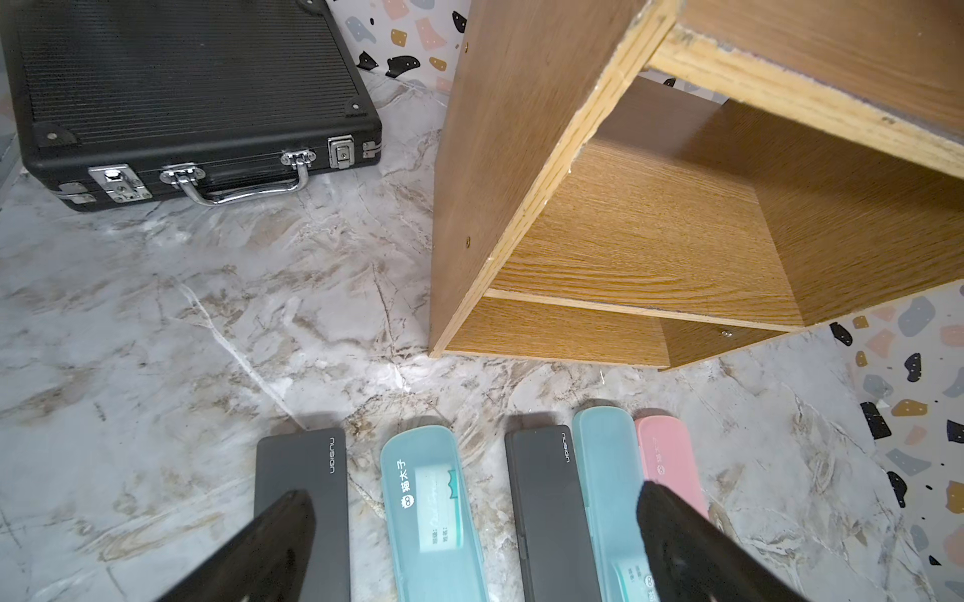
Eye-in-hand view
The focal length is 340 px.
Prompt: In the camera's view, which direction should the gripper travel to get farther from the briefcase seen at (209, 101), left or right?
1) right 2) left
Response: 1) right

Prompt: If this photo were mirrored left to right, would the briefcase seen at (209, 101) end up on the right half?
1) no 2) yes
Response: 2) yes

